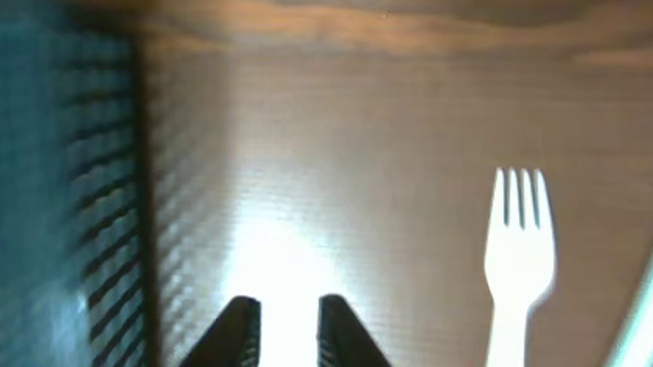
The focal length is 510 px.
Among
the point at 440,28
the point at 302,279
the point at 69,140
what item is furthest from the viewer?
the point at 302,279

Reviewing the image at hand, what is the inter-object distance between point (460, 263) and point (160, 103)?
6.22 inches

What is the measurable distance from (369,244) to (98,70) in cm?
13.9

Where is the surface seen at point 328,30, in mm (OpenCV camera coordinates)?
(1, -68, 221)

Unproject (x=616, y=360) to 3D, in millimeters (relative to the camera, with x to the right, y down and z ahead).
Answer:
(129, 78, 241)

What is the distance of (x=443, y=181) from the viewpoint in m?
0.231

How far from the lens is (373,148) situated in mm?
230

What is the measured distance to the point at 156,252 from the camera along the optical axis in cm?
24.7

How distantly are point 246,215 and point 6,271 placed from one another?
13.1cm

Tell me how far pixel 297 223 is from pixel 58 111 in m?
0.121

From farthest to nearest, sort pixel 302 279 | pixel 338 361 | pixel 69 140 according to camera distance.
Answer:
pixel 302 279
pixel 69 140
pixel 338 361

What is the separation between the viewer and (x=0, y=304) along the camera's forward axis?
25.3 cm

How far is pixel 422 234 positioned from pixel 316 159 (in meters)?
0.059

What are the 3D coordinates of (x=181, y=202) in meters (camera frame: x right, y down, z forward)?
(-0.071, 0.009, 0.242)

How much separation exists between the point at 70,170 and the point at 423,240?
152mm

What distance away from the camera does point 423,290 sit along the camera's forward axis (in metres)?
0.241

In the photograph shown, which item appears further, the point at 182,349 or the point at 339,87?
the point at 182,349

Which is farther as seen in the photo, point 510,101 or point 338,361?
point 510,101

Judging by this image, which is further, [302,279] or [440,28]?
[302,279]

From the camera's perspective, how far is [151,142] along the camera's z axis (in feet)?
0.775

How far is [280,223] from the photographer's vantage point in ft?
0.788

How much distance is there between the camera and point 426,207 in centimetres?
23.4

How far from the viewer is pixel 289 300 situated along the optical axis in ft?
0.812
